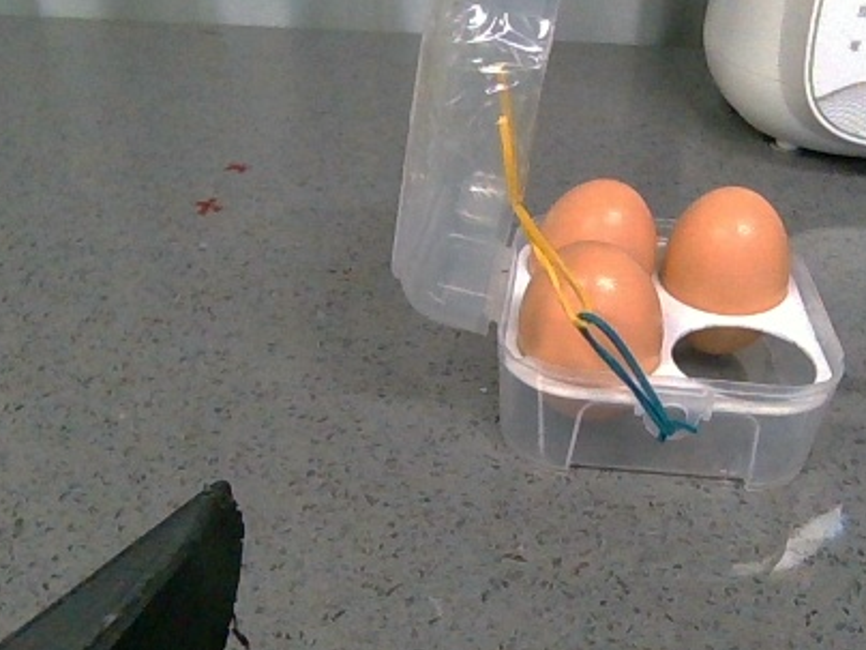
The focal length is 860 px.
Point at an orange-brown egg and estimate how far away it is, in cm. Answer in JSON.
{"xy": [603, 209], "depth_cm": 26.7}
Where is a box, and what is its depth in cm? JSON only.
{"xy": [755, 406], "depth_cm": 22.6}
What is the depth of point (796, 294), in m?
0.281
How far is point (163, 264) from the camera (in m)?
0.343
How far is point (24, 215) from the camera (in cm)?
37.5
